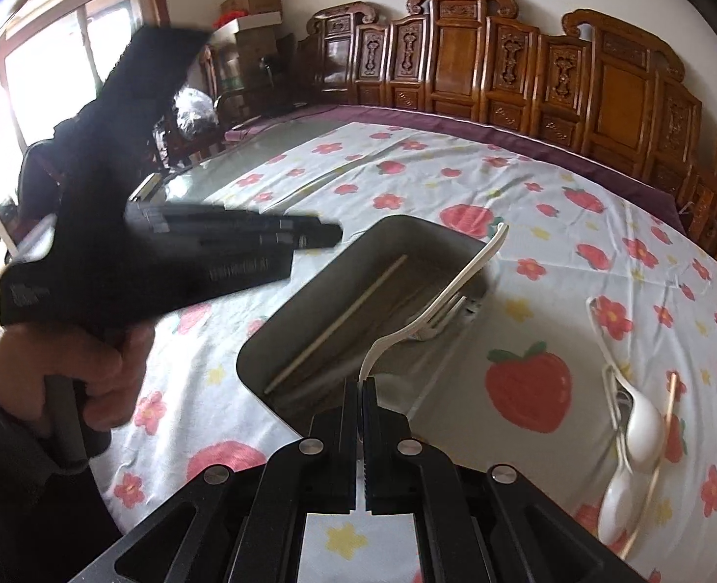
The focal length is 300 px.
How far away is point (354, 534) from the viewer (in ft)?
0.485

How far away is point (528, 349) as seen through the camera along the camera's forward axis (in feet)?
0.740

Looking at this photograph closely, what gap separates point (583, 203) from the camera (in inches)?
14.84

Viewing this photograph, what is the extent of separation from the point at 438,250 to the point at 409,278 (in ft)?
0.132

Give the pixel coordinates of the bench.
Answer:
(532, 75)

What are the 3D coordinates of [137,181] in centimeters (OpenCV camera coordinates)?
(-6.9, -3.6, 7.2)

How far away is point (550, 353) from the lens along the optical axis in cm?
21.9

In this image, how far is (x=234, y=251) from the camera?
92mm

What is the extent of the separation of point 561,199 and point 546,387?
339 mm

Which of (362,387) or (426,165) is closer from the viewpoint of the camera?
(362,387)

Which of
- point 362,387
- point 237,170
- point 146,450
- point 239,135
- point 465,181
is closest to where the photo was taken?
point 362,387

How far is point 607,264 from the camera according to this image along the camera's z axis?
281 millimetres

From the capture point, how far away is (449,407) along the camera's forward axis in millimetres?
203

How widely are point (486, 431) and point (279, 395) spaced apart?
0.528ft

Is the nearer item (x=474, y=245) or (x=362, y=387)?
(x=362, y=387)

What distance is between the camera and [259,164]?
598 millimetres

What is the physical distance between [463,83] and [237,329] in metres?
1.298

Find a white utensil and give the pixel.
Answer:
(465, 274)

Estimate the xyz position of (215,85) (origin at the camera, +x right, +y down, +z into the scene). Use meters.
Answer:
(-0.859, -1.274, 1.374)

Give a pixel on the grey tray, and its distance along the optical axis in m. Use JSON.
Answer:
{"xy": [312, 296], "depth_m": 0.239}
